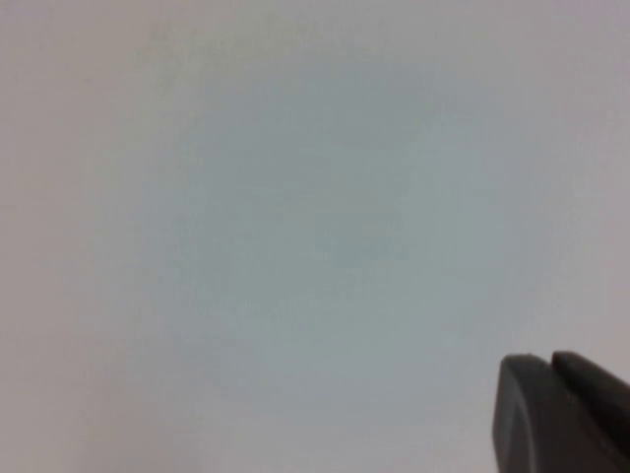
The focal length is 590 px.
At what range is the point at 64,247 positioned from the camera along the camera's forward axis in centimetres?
44.6

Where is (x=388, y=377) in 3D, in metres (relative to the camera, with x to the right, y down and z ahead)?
(0.059, 0.101, 0.451)

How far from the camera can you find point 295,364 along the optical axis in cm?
45.2

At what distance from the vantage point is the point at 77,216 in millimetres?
441

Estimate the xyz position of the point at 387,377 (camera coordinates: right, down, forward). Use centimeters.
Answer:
(5.8, 10.1, 45.1)

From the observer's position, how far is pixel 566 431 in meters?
0.081

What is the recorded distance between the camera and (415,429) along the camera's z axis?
17.94 inches

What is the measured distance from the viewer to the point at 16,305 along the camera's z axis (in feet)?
1.495

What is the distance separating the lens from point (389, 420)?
455mm

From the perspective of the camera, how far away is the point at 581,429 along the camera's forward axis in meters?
0.082

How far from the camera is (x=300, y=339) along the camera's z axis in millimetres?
449
